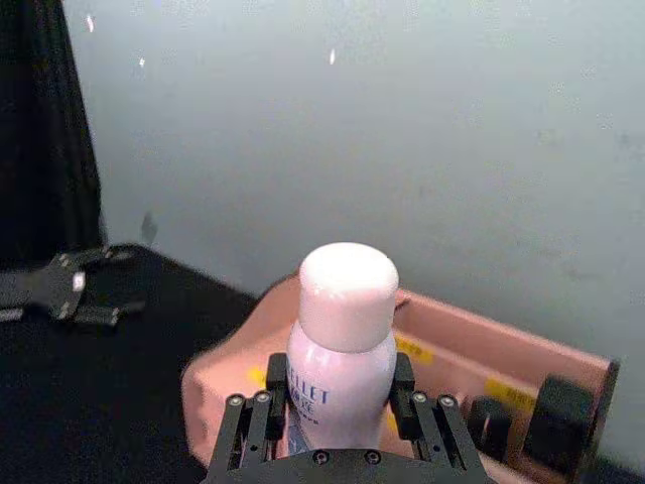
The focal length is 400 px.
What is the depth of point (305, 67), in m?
0.493
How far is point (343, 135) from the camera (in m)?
0.483
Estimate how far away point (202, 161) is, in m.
0.676
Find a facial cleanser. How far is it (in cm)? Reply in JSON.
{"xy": [341, 353], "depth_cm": 12.9}
